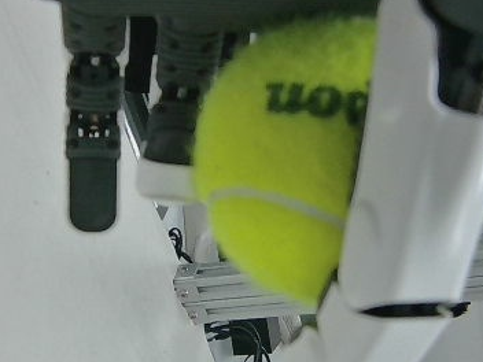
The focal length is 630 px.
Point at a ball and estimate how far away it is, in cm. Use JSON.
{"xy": [290, 169], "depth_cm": 10.1}
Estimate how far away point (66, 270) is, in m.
0.49
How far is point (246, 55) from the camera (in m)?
0.11
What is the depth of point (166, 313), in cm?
67.2
